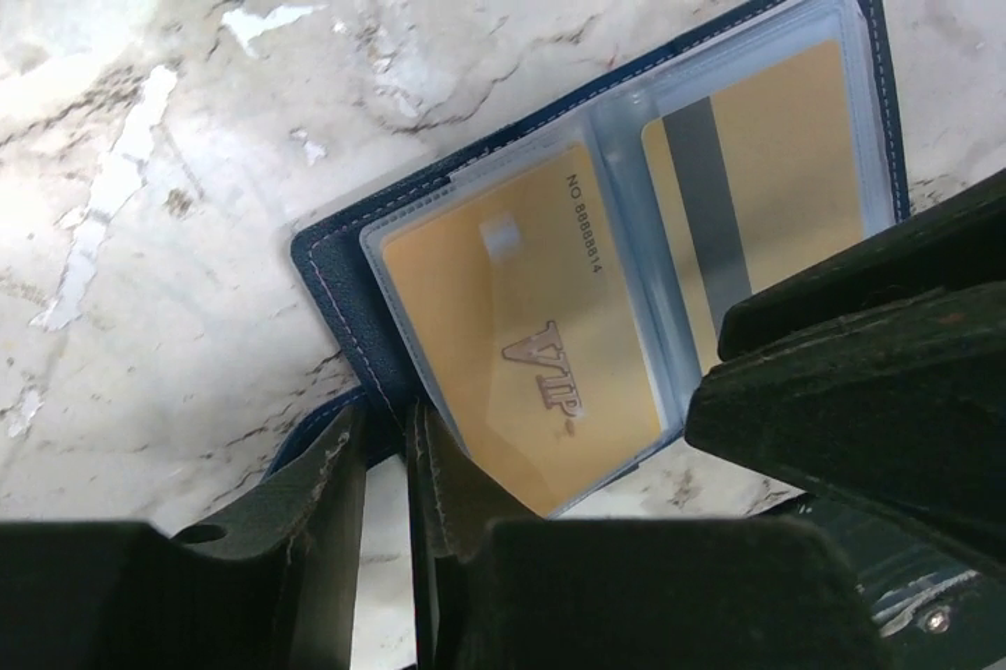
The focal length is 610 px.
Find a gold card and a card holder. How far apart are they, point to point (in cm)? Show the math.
Gold card: at (506, 272), depth ≈ 14.5 cm
Card holder: at (686, 136), depth ≈ 14.6 cm
Offset in the image plane ≈ 5.5 cm
Depth offset = 14.6 - 14.5 = 0.1 cm
Straight-line distance = √(offset in the image plane² + depth offset²) = √(5.5² + 0.1²) = 5.5 cm
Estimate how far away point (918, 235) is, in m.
0.086
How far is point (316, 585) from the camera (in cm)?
7.0
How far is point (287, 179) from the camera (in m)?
0.132
